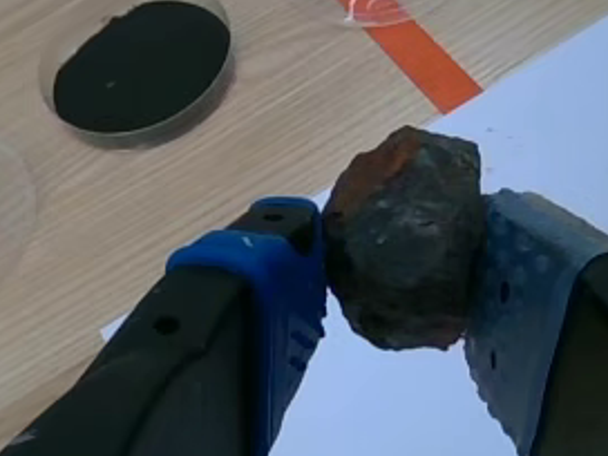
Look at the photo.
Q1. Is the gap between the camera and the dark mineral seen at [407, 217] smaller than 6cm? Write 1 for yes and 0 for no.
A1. 0

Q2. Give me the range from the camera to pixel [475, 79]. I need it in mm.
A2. Its depth is about 359mm.

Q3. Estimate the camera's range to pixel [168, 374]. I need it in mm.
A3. 92mm.

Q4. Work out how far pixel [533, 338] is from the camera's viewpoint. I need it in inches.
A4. 4.5in.

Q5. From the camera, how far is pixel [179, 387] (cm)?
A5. Roughly 9.2cm.

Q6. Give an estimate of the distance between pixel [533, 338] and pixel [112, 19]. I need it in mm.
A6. Around 343mm, point to point.

